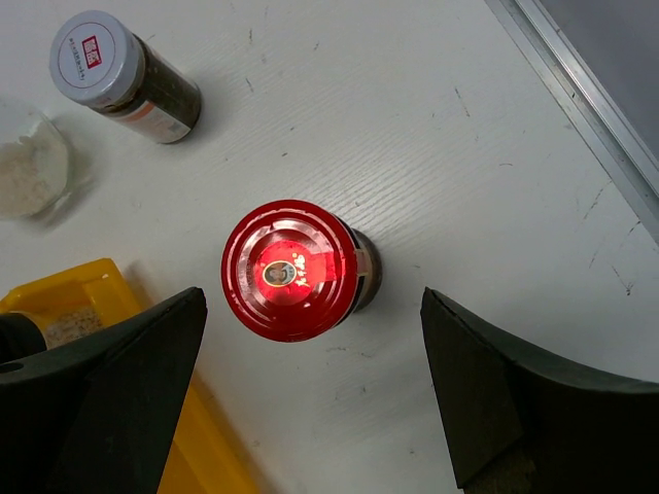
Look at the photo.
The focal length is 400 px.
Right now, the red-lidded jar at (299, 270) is 3.6 cm from the gripper tips.
